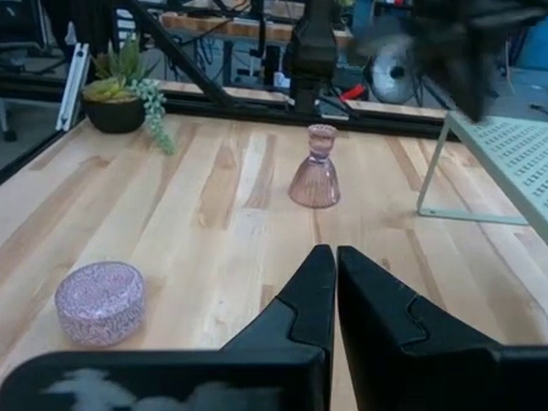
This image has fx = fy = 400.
Q1. If I'm looking through this camera, how far away is point (381, 330)? No need to be exact. Answer in a sentence.
A1. From the viewpoint of this photo, point (381, 330) is 7 centimetres away.

Q2. From the camera, how far is point (168, 158)? No need to be exact. Answer in a sentence.
A2. The distance from the camera to point (168, 158) is 59 centimetres.

Q3. Calculate the distance from point (381, 330) to point (298, 186). No need to be exact. Answer in a sentence.
A3. Between point (381, 330) and point (298, 186), the distance is 45 centimetres.

Q4. I'm trying to tell which is farther from the camera, point (197, 8) or point (492, 5). Answer in a sentence.
A4. Checking point (197, 8) against point (492, 5), the farther from the camera turns out to be point (197, 8).

